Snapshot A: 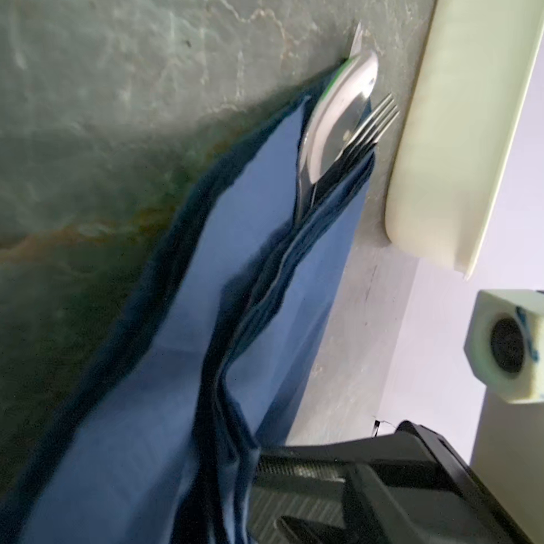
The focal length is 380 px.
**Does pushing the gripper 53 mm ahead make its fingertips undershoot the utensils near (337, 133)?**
Yes

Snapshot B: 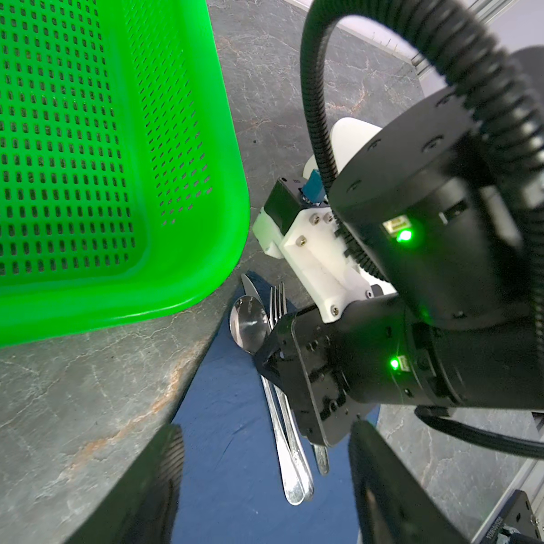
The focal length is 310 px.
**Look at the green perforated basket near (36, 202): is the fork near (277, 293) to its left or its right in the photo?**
Right

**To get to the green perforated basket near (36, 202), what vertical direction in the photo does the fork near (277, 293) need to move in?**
Up

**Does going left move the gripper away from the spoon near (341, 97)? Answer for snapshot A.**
Yes

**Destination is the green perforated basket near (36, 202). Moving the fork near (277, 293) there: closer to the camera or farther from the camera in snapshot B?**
Closer

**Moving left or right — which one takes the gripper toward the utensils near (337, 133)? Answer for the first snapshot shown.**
Right

